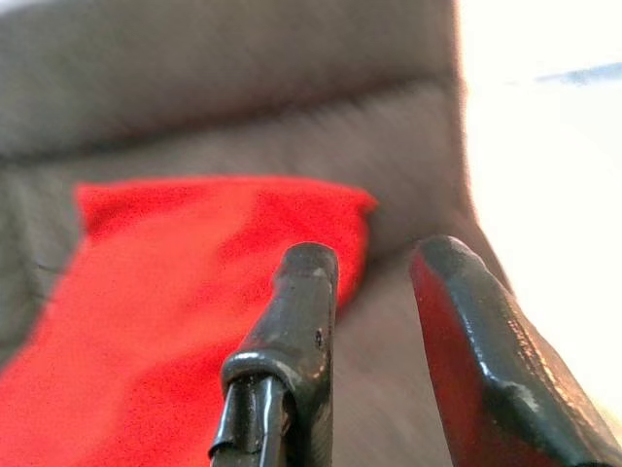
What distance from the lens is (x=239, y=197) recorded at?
1.511 feet

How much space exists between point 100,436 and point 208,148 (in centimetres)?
33.3

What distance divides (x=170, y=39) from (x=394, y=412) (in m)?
0.450

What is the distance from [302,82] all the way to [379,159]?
0.122 metres

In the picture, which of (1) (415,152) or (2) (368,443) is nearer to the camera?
(2) (368,443)

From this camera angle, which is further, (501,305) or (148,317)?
(148,317)

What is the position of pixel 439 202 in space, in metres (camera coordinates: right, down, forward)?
(0.155, -0.033, 0.474)

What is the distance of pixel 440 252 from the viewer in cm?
8.6

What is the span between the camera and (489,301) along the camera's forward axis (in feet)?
0.217

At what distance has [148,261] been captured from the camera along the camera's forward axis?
0.442 meters

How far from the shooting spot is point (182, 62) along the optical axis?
1.483 feet

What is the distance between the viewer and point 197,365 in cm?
36.1

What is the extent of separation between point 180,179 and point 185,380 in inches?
10.69

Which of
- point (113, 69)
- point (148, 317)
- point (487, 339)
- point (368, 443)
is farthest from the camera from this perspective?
point (113, 69)

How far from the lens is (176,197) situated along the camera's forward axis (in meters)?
0.490

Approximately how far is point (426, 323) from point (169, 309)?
361 mm

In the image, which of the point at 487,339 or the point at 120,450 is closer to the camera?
the point at 487,339

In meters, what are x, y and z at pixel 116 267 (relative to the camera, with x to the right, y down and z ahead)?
(-0.228, 0.043, 0.456)

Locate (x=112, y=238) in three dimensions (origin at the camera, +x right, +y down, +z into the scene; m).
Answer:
(-0.247, 0.011, 0.485)

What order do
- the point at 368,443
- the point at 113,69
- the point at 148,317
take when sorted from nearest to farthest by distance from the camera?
the point at 368,443
the point at 148,317
the point at 113,69

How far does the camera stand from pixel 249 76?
1.453 feet

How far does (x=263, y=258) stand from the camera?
428 mm

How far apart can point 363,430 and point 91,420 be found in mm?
238
